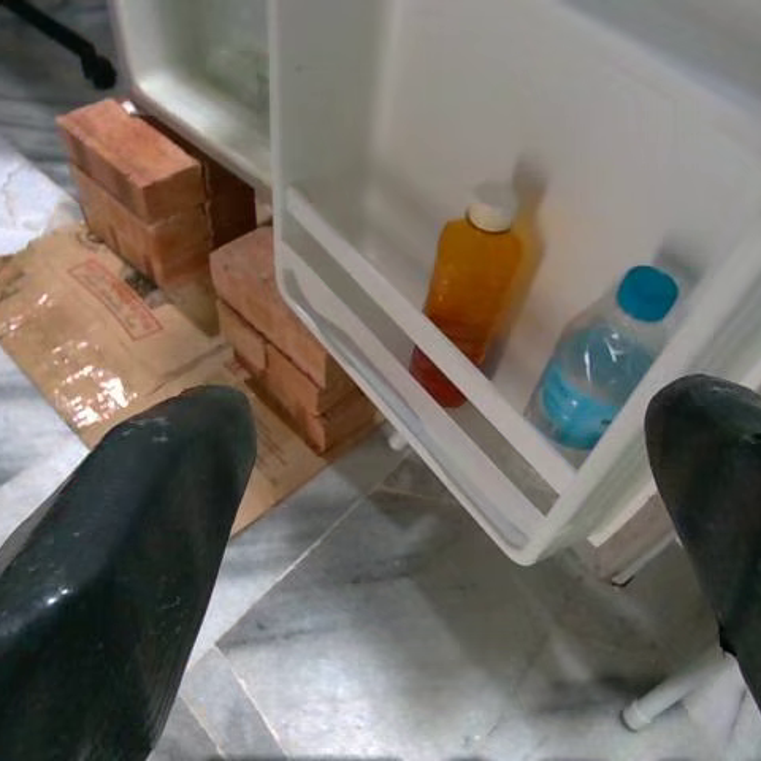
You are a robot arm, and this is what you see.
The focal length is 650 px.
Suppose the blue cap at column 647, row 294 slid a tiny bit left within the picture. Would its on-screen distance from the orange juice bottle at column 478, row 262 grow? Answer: No.
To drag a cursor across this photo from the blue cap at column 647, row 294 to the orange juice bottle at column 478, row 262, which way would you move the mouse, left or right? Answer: Left.
